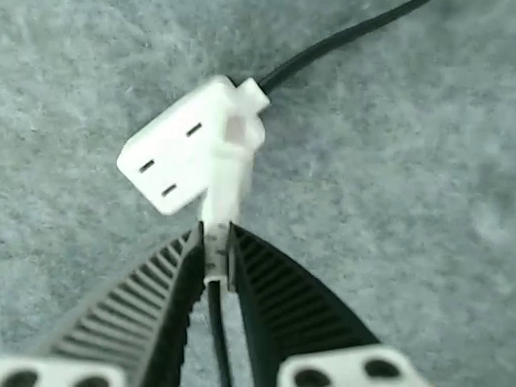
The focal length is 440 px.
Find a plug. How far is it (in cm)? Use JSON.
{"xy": [164, 160], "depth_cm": 15.7}
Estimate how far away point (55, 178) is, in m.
0.181
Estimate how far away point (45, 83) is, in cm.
16.4
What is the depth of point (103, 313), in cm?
8.7
